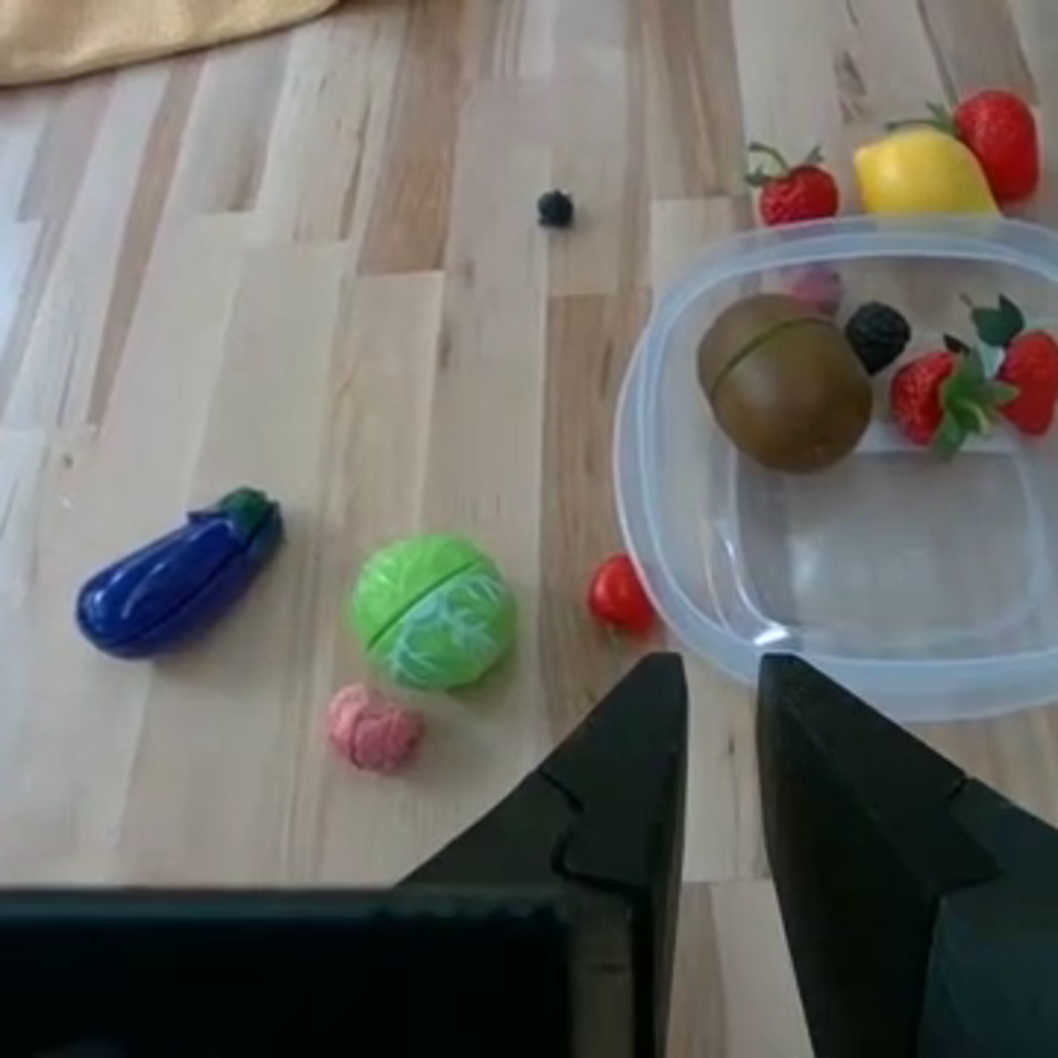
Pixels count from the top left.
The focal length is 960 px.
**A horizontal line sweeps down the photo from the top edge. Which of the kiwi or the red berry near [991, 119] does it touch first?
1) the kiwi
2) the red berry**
2

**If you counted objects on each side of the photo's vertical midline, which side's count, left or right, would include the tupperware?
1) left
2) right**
2

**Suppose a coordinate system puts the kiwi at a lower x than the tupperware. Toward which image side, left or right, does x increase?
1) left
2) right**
2

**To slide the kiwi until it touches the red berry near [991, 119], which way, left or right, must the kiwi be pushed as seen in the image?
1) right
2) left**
1

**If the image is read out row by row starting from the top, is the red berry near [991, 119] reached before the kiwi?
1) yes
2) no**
1

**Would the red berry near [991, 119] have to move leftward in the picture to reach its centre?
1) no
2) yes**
2

